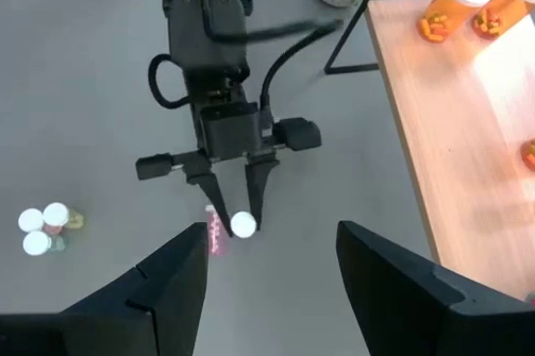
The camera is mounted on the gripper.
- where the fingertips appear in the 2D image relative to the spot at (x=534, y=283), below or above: above
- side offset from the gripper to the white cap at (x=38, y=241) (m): left 0.242
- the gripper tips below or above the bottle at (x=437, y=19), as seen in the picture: below
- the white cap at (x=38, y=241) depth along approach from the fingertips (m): 0.238
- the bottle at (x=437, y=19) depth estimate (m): 0.361
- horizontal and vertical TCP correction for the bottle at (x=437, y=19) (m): right 0.190 / up 0.090
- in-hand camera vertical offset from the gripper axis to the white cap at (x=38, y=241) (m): down 0.140
